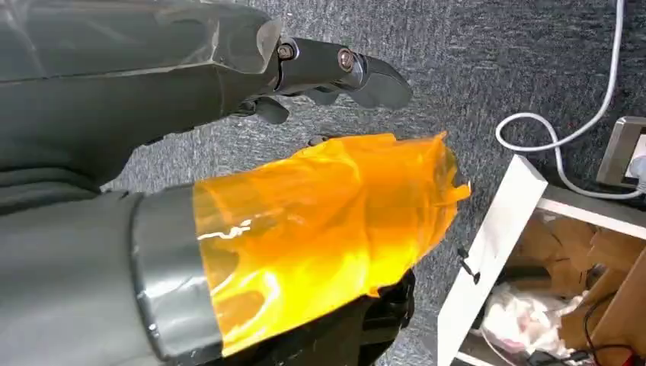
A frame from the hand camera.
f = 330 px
Tell me the distance from the viewpoint to pixel (x=529, y=271). No need to be exact. Reply in plain English. Roughly 505 millimetres.
Estimate how far from the lens pixel (x=216, y=158) is. No need to be exact. Reply in plain English. The depth is 716 millimetres.
How far from the camera would you say pixel (x=631, y=140) is? No need to be exact. Reply in plain English. Pixel (x=631, y=140) sits about 447 millimetres away.
